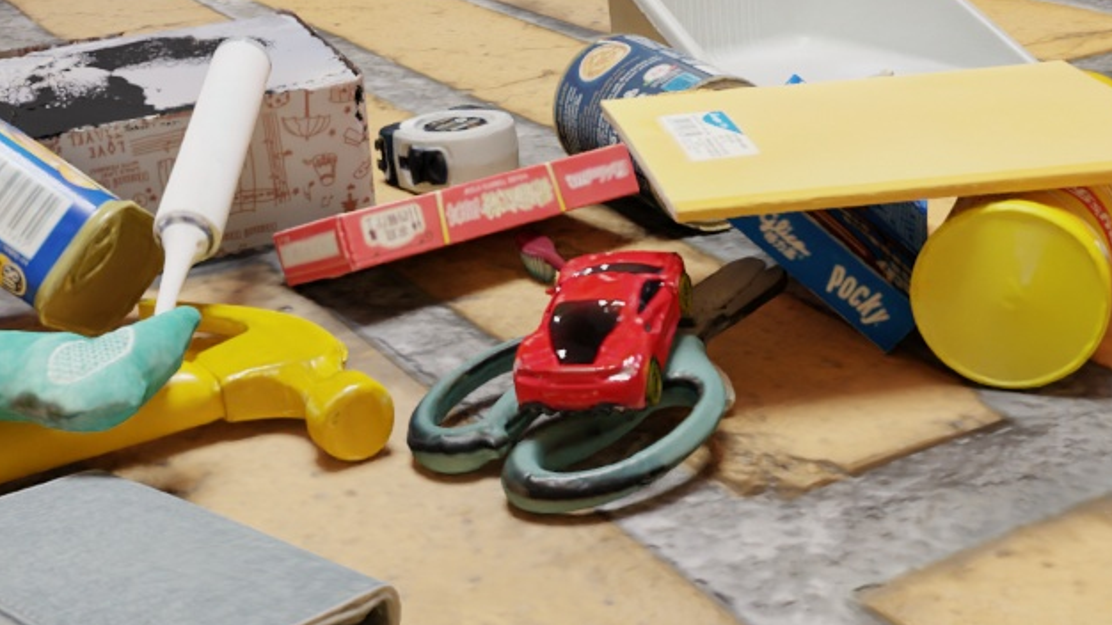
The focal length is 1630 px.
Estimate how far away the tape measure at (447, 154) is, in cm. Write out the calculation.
Edges: (379, 164), (517, 133)
Physical size ~ 7.5 cm
Apparent size = sqrt((517 - 379)**2 + (164 - 133)**2) = 141 px
Depth = focal length * physical size / apparent size = 1630 * 7.5 / 141 = 86.7 cm
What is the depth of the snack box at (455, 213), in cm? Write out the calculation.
Edges: (280, 261), (632, 165)
Physical size ~ 16.6 cm
Apparent size = sqrt((632 - 280)**2 + (261 - 165)**2) = 365 px
Depth = focal length * physical size / apparent size = 1630 * 16.6 / 365 = 74.1 cm
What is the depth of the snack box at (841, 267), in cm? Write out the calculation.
Edges: (729, 224), (926, 224)
Physical size ~ 8.3 cm
Apparent size = 926 - 729 = 197 px
Depth = focal length * physical size / apparent size = 1630 * 8.3 / 197 = 68.7 cm
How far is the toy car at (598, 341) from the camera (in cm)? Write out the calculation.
Edges: (519, 342), (673, 342)
Physical size ~ 5.4 cm
Apparent size = 673 - 519 = 154 px
Depth = focal length * physical size / apparent size = 1630 * 5.4 / 154 = 57.2 cm
